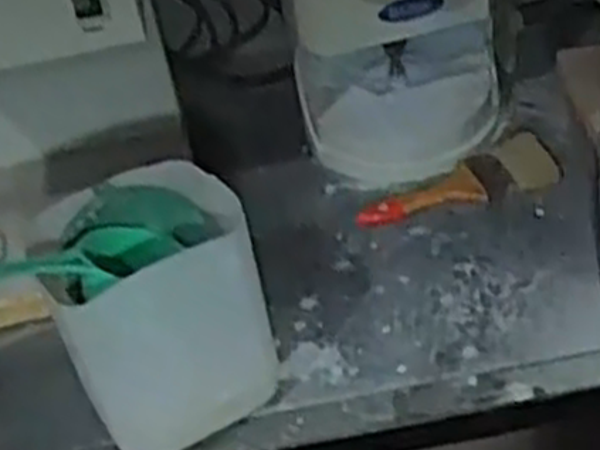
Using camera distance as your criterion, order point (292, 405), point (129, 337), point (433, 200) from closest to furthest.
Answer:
point (129, 337), point (292, 405), point (433, 200)

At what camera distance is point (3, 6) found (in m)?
0.832

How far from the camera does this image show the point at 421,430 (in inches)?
33.71

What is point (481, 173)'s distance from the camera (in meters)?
1.038

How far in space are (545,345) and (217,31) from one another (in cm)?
53.0

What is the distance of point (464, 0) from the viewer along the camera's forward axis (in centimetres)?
100.4

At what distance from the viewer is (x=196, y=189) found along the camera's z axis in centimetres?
86.2

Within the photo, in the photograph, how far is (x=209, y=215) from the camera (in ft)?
2.796

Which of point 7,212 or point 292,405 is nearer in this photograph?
point 292,405

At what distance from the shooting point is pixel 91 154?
108.6 centimetres

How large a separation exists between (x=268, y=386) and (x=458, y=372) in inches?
6.04

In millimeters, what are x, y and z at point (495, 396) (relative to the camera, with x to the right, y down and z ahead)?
(154, 135, 854)

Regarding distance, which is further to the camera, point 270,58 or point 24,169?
point 270,58

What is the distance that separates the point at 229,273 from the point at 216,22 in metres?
0.461

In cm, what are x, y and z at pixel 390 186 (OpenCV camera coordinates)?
(8.9, -3.8, 107.1)

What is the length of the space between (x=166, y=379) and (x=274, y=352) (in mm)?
94

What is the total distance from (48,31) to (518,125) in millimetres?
488

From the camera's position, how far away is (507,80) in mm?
1121

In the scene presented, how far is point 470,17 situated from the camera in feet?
3.374

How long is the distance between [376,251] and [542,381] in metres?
0.214

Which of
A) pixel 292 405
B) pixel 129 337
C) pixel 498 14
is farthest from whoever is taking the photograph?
pixel 498 14

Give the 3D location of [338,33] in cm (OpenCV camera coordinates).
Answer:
(3.6, -17.8, 101.3)

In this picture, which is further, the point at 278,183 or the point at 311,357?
the point at 278,183
